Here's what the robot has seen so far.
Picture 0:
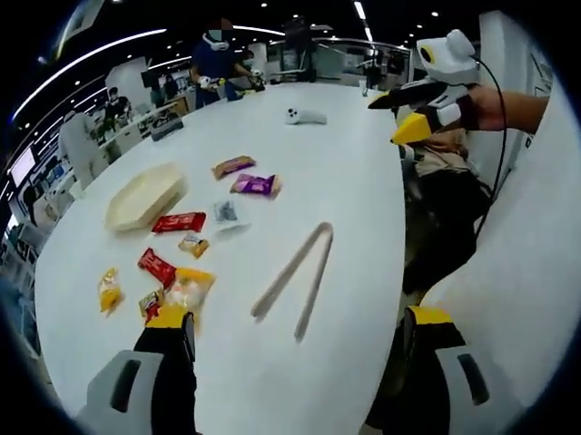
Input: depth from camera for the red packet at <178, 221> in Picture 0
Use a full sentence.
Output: The range from the camera to the red packet at <178, 221> in Picture 0 is 10.1 in.
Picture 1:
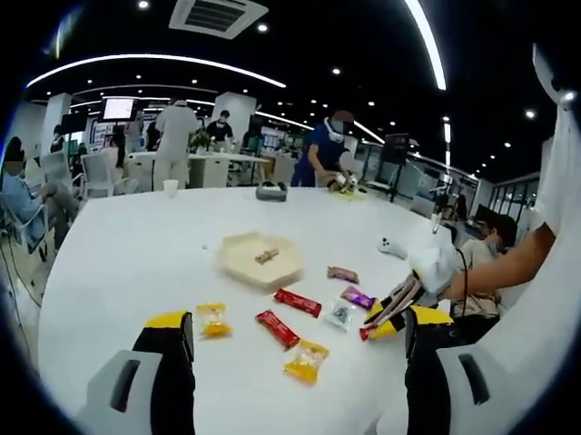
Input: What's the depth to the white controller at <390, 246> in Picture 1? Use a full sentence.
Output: The distance between the lens and the white controller at <390, 246> in Picture 1 is 26.0 in.
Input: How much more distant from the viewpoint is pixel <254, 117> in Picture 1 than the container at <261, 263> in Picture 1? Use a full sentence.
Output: Relative to the container at <261, 263> in Picture 1, pixel <254, 117> in Picture 1 is further back by 119.4 in.
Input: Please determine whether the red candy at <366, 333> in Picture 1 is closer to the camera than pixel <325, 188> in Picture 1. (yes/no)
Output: yes
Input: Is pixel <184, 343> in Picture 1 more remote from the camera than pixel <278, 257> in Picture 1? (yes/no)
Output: no
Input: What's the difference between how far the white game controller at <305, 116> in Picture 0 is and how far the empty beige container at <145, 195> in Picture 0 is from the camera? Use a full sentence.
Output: How much farther the white game controller at <305, 116> in Picture 0 is than the empty beige container at <145, 195> in Picture 0 from the camera: 7.8 in.
